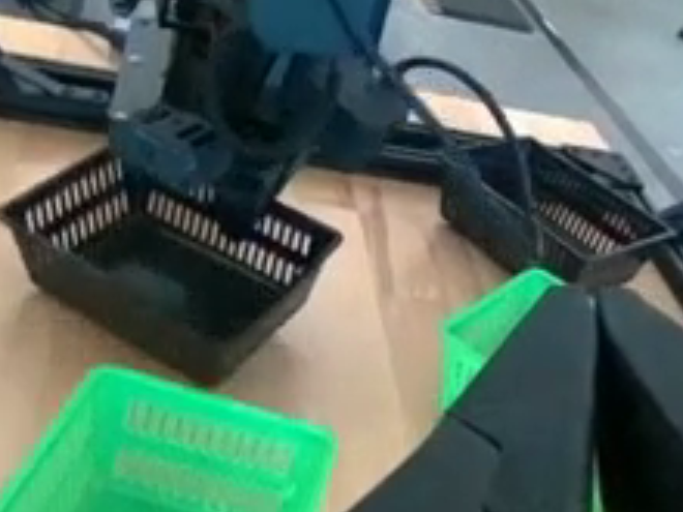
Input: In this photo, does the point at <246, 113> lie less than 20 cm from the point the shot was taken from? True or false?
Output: false
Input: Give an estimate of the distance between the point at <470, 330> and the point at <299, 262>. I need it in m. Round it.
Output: 0.12
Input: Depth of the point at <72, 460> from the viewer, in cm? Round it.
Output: 44
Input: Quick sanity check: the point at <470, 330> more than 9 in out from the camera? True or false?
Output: true
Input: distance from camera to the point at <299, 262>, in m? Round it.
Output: 0.62
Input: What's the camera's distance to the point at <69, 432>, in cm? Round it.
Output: 44
